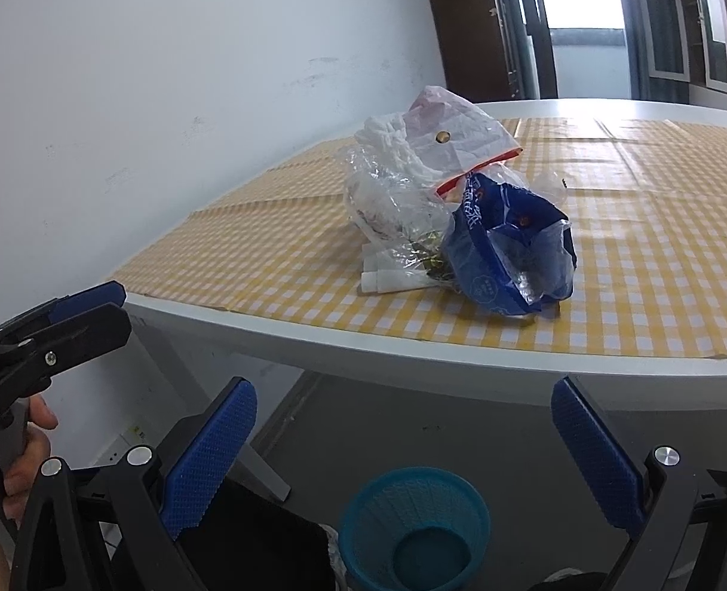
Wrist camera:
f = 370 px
> Along the viewing direction, how far away is the surface at (x=582, y=525)?
Roughly 24.3 inches from the viewpoint.
> Can you measure the surface at (x=457, y=235) to the surface at (x=612, y=24)?
It comes to 152.3 inches.
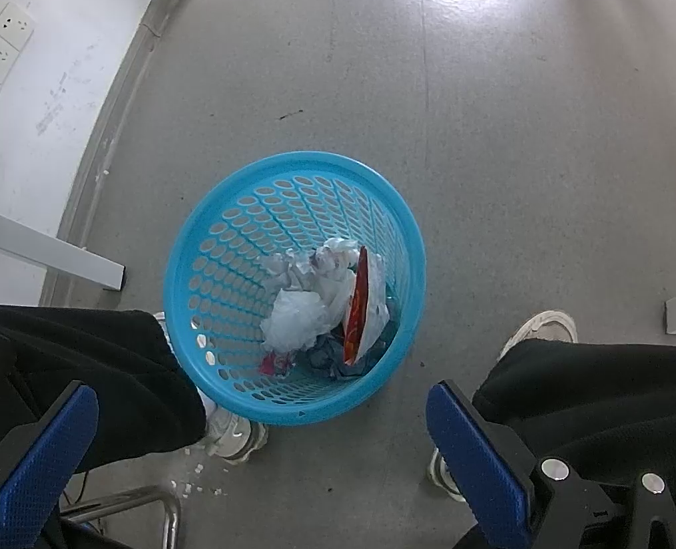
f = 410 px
> Along the viewing direction, how far away is the surface at (x=72, y=368)?
Roughly 12.1 inches from the viewpoint.
> Can you measure the surface at (x=373, y=504) to the surface at (x=72, y=368)?
It comes to 17.7 inches.
